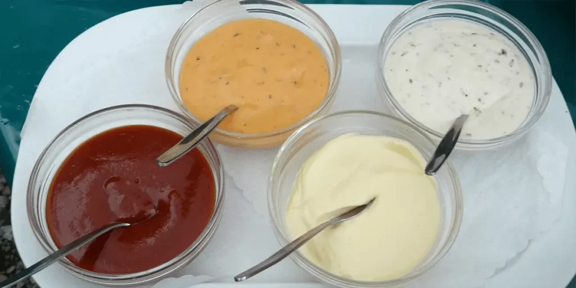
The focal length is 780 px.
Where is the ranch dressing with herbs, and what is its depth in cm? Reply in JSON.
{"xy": [460, 78], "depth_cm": 54.2}
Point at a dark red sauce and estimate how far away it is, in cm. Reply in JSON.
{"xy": [130, 195], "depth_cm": 47.8}
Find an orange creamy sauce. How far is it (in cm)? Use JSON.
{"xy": [255, 75], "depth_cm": 53.1}
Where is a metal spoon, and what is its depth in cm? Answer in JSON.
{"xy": [301, 242], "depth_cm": 44.8}
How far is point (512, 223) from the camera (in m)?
0.508
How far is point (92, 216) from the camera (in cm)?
47.5
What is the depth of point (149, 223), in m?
0.470
